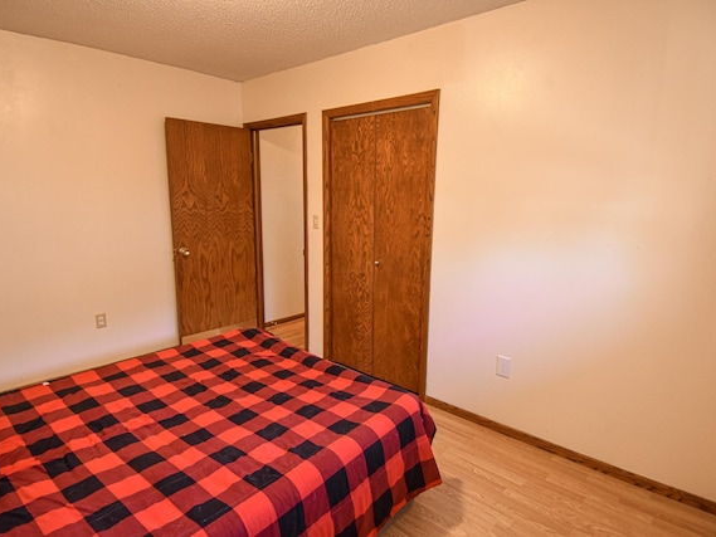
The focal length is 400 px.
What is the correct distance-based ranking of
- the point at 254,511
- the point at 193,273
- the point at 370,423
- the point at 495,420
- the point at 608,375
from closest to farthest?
the point at 254,511, the point at 370,423, the point at 608,375, the point at 495,420, the point at 193,273

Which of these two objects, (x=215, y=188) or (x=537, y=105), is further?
(x=215, y=188)

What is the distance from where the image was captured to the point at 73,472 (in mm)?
1269

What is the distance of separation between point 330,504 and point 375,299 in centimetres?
176

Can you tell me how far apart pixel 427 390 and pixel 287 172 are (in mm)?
2608

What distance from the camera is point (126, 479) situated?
1236 millimetres

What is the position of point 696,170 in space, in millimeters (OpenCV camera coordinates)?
(1445, -419, 1705)

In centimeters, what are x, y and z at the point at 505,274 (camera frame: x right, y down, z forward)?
(85, 4, 229)

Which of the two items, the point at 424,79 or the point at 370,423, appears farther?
the point at 424,79

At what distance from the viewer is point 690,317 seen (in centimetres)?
178

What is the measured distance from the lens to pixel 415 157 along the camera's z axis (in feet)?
8.46

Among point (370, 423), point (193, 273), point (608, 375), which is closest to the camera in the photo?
point (370, 423)

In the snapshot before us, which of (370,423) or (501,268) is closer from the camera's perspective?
(370,423)

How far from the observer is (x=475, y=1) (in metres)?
2.07

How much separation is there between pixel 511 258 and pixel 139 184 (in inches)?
110

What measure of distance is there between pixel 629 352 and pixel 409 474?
124cm

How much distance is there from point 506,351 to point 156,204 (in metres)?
2.85

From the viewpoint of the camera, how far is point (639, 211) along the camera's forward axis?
72.7 inches

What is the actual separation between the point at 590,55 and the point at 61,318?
3632 millimetres

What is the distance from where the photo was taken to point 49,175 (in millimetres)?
2682

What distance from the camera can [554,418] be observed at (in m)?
2.20

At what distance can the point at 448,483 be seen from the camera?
1.97 metres

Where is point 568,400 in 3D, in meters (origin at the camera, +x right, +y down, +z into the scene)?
(1.13, 0.71, 2.15)
